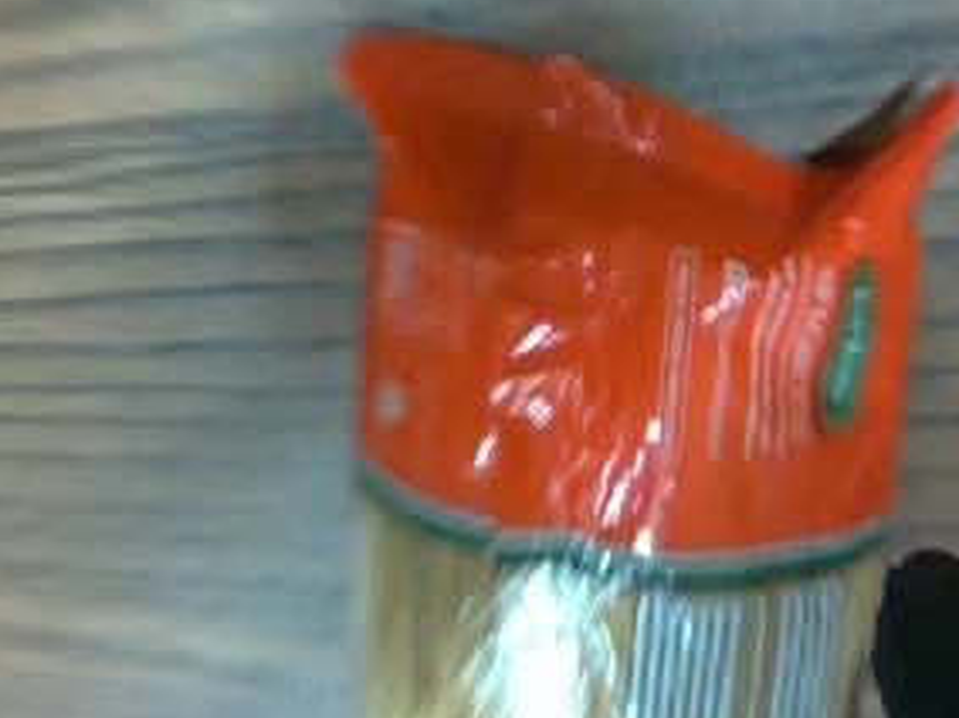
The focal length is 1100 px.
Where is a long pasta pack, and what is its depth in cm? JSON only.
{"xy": [631, 343], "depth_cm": 14.3}
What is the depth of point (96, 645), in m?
0.212
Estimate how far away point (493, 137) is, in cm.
15.7
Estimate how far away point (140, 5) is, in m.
0.187
